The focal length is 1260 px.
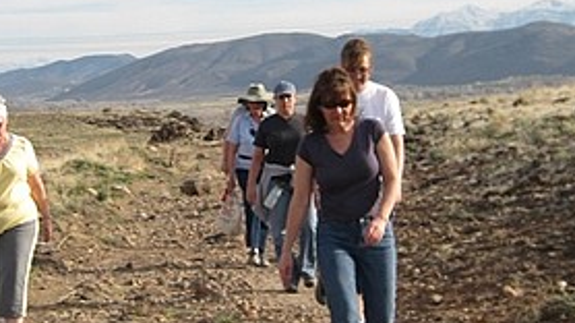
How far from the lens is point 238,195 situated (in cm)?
1379

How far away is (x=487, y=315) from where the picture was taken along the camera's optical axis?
31.2 ft

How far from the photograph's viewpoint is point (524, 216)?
13653mm

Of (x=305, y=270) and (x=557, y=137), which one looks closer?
(x=305, y=270)

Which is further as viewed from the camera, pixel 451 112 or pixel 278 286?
pixel 451 112

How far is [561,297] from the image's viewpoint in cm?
920

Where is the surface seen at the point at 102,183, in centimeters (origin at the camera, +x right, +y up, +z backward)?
(-333, -39, -2251)

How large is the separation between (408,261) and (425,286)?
1395 millimetres

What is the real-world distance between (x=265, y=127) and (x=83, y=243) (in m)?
5.40

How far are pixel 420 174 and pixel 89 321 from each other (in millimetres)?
11633

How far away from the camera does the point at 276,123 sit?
10.8 metres

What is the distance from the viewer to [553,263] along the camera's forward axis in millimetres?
10755

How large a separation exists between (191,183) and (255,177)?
12.1 meters

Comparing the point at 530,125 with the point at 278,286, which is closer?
the point at 278,286

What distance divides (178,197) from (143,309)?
37.2ft

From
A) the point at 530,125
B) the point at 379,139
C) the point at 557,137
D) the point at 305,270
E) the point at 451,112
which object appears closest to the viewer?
the point at 379,139

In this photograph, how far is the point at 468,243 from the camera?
1290cm

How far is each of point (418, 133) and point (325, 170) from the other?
24.7 meters

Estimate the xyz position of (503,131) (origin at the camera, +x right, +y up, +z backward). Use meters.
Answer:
(4.18, 0.59, -24.80)

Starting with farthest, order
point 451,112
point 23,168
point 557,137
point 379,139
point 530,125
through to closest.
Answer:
1. point 451,112
2. point 530,125
3. point 557,137
4. point 23,168
5. point 379,139

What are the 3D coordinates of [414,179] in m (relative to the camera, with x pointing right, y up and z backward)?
(2.08, -0.29, -20.91)

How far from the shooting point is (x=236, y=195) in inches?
524

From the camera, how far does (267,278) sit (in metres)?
12.2
